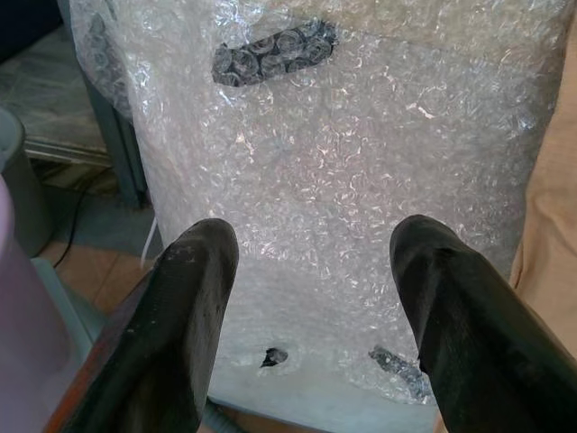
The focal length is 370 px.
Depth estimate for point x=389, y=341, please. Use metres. Somewhere near 0.254 metres.
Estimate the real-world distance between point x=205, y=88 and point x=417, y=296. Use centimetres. Estimated: 13.6 centimetres.
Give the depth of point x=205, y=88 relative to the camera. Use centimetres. The depth is 17.1 centimetres.
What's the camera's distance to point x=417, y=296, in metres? Around 0.084 metres.
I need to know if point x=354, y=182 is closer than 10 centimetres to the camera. no
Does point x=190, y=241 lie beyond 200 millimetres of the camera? no
